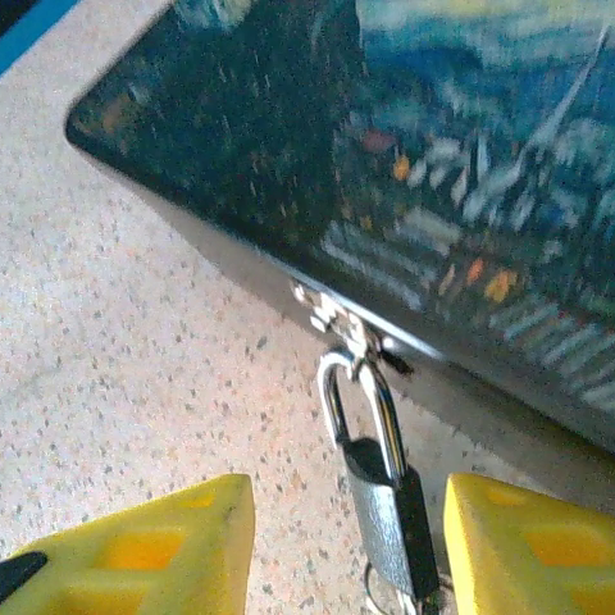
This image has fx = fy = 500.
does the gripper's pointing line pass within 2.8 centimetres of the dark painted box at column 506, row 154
no
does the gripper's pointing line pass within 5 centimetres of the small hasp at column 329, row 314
yes
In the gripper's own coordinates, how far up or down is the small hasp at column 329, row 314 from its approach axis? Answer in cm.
2.8 centimetres up
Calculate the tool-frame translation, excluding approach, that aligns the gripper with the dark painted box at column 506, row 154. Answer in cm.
2.7 centimetres right and 5.8 centimetres up
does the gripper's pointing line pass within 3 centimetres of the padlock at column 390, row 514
yes
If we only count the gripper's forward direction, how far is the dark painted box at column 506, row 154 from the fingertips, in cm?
2.3 centimetres
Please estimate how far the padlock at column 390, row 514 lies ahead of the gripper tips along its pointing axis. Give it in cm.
1.1 centimetres
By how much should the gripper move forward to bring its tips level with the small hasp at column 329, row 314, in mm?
20 millimetres
